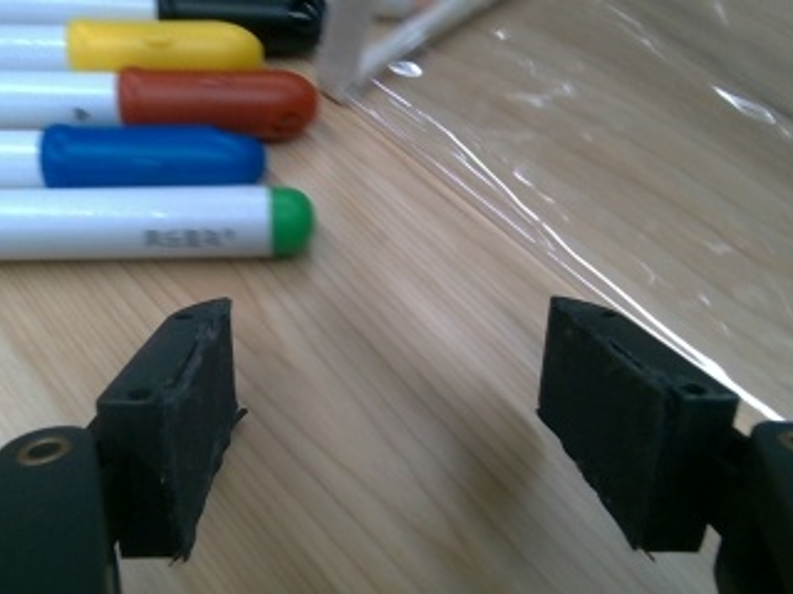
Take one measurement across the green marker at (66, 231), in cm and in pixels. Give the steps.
True span ~ 1.5 cm
Endpoints: (66, 189), (66, 258)
Apparent span = 258 - 189 = 69 px
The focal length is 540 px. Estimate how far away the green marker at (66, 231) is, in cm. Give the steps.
Distance = focal length * true span / apparent span = 540 * 1.5 / 69 = 11.7 cm
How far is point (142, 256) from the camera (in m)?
0.117
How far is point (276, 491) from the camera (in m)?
0.099
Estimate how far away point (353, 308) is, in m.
0.120
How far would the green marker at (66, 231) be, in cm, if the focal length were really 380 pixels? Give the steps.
Distance = focal length * true span / apparent span = 380 * 1.5 / 69 = 8.3 cm
